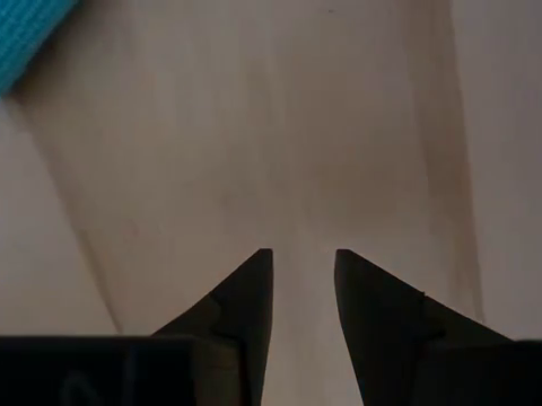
- What depth does the camera see point (398, 344) at? Measure in centimeters. Digits only.
= 6.5
- Which of the two, point (326, 129) or point (404, 301), is further from the camera?
= point (326, 129)
- Judge whether point (159, 37) lies more than 7 centimeters away from the camera. Write 1 for yes and 0 for no.
= 1
- Distance of point (155, 156) from the lens? Measure in centimeters. Digits only.
= 11.9
- What's the depth to point (198, 235)? Measure in centimeters. Digits only.
= 12.6
- At what distance from the camera does point (513, 199) appear? Measure in centimeters. Digits only.
= 11.8
